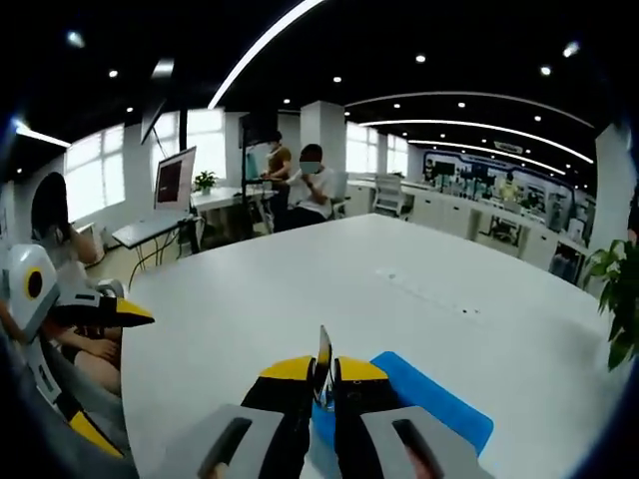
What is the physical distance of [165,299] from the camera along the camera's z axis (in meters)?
0.375

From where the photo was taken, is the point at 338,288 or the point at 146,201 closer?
the point at 338,288

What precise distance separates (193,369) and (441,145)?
649.7 centimetres

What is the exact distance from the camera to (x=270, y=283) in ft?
1.519

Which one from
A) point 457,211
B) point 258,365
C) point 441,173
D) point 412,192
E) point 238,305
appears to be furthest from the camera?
point 441,173

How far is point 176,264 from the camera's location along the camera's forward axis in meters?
0.529

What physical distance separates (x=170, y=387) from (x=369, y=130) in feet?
19.574

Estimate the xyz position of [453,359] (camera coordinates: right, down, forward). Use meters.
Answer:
(0.204, 0.165, 0.252)

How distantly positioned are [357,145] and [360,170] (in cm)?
66.8

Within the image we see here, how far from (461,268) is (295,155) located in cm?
436.9

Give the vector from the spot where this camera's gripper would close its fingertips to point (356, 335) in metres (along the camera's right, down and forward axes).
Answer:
(0.052, 0.071, 0.195)

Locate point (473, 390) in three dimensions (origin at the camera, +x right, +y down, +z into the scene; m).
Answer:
(0.213, 0.193, 0.191)

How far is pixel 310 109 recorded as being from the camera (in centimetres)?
309.4

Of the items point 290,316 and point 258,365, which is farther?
point 290,316

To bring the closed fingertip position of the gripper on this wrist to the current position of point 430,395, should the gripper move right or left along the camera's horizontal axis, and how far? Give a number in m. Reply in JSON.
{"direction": "right", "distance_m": 0.112}

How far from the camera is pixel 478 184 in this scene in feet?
11.741

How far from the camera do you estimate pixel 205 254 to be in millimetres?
602

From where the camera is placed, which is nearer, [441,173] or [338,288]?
[338,288]

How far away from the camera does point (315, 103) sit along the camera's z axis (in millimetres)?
2973

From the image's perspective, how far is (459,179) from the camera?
13.161 ft

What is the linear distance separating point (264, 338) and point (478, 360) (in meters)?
0.354

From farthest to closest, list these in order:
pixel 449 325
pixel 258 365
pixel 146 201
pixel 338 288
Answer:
pixel 146 201, pixel 338 288, pixel 449 325, pixel 258 365

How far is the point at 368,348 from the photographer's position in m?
0.295

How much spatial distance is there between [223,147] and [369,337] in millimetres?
4419

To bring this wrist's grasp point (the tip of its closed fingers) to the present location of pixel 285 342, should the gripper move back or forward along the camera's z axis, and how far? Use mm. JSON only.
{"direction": "forward", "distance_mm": 180}

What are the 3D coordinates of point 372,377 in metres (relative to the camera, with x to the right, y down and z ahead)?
(0.022, 0.053, 0.078)

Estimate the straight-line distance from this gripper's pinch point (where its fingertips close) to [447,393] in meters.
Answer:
0.153
